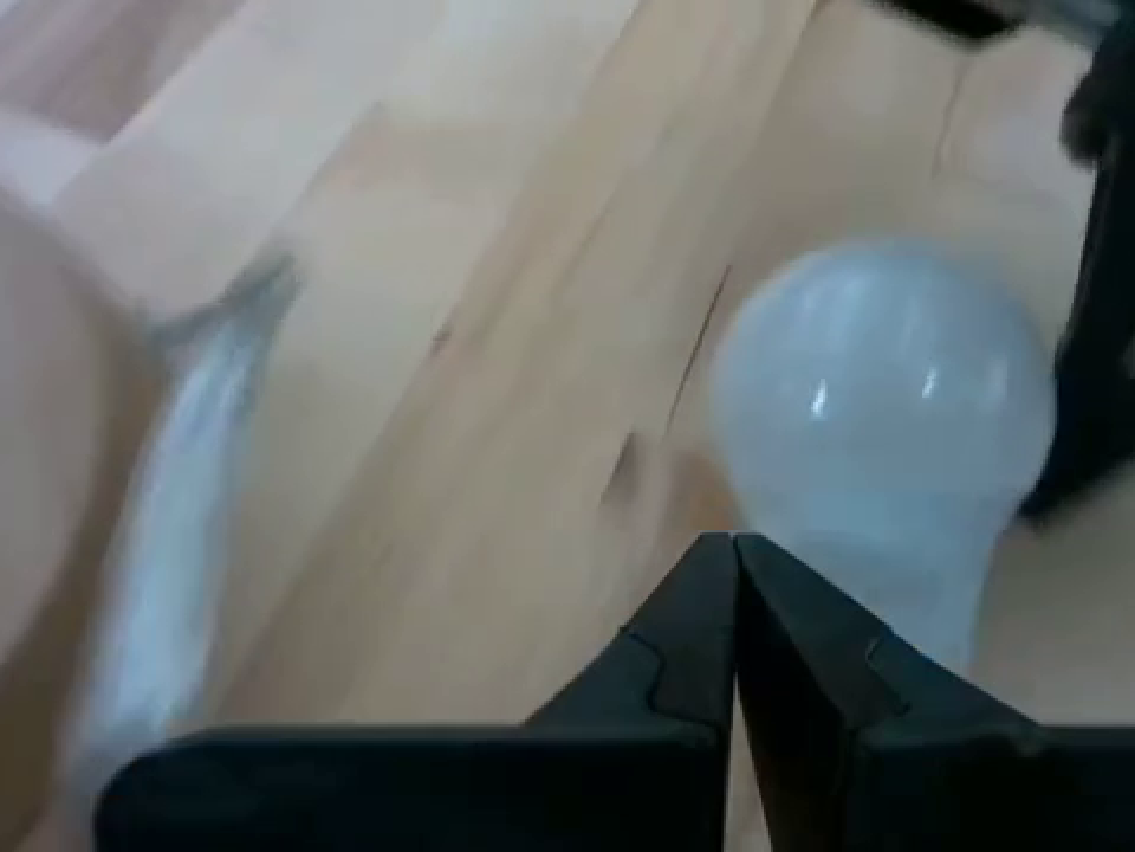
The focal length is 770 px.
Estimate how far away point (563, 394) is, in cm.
16.6
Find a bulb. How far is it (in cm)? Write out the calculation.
Pixel: (880, 382)
Endpoints: (724, 338), (1017, 502)
Apparent size = √((1017 − 724)² + (502 − 338)²) = 336 px
Actual size ≈ 6.1 cm
Distance = focal length × actual size / apparent size = 770 × 6.1 / 336 = 14.0 cm
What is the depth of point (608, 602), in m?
0.149
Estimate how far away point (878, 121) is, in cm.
21.0
